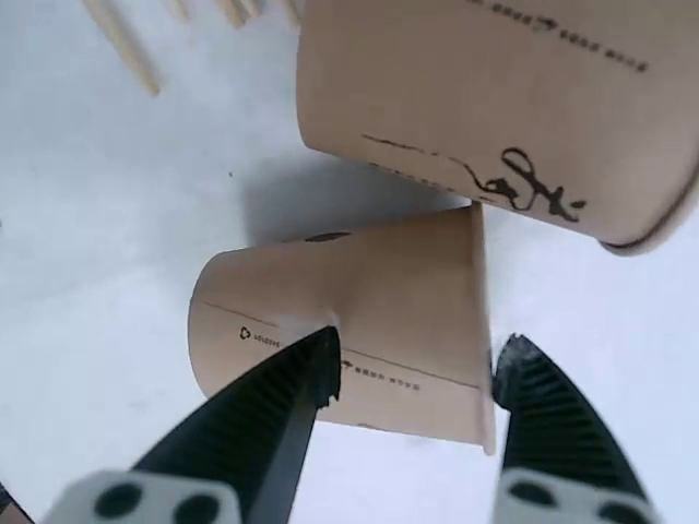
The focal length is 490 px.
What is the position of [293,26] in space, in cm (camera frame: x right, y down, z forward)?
(-1.5, -7.1, 15.4)

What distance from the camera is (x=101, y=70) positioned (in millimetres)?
160

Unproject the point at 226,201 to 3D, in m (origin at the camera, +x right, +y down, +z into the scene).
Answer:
(-0.043, -0.020, 0.181)

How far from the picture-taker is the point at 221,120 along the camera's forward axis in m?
0.167

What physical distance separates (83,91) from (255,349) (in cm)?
10.2

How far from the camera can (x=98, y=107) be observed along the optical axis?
0.545 ft

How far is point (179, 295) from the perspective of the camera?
202 millimetres

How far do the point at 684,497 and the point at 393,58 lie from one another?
0.278 meters

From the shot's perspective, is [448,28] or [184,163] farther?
[184,163]

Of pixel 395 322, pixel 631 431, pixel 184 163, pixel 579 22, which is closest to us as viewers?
pixel 579 22

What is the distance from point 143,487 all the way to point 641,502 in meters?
0.075

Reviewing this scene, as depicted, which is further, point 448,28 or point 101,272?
point 101,272

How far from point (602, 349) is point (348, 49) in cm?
16.9

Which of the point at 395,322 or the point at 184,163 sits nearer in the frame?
the point at 395,322

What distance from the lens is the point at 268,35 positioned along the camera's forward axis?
0.154 m

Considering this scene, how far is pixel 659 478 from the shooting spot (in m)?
0.248

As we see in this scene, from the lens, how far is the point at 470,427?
0.409ft

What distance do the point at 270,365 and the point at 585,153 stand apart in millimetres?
81

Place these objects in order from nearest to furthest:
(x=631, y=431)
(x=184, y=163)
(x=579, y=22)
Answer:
(x=579, y=22) < (x=184, y=163) < (x=631, y=431)

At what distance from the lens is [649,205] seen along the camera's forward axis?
0.336 ft

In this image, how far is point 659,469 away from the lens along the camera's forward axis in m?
0.244

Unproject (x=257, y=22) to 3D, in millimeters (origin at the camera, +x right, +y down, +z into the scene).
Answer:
(-26, -71, 152)

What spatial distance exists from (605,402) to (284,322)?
0.537 feet
